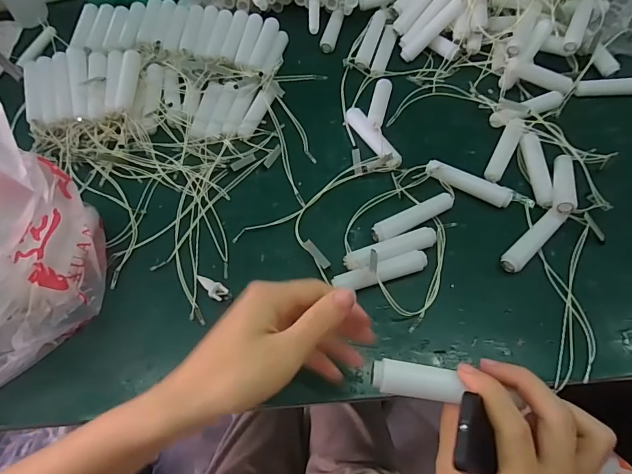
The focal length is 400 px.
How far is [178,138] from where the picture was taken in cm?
45.5

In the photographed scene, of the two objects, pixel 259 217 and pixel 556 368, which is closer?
pixel 556 368

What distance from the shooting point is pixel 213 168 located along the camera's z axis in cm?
43.7

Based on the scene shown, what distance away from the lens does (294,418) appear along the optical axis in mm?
621

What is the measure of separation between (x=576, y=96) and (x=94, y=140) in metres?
0.575

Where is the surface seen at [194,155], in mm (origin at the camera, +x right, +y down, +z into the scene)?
(-135, -90, 449)

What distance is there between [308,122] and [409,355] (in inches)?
11.30

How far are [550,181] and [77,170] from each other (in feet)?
1.653

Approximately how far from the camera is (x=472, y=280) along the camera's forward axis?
1.249ft

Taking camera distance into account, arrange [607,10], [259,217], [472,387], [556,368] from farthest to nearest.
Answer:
[607,10], [259,217], [556,368], [472,387]

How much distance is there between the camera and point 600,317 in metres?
0.360

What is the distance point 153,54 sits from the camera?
0.502 m

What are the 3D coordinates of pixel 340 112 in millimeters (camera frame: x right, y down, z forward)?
(30, -152, 493)

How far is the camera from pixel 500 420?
0.688 feet

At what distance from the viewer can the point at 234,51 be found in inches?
20.03

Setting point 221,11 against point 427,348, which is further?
point 221,11

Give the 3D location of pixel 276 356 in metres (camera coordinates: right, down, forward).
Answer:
(-0.022, 0.067, 0.227)

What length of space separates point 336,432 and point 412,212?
0.343 m

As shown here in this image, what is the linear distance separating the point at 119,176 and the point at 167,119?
85 mm

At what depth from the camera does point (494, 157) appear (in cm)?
44.7

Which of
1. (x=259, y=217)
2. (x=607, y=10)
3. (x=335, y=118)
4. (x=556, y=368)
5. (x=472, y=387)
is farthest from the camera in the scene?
(x=607, y=10)

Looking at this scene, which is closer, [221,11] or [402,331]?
[402,331]

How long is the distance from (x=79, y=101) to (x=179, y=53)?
0.443 feet
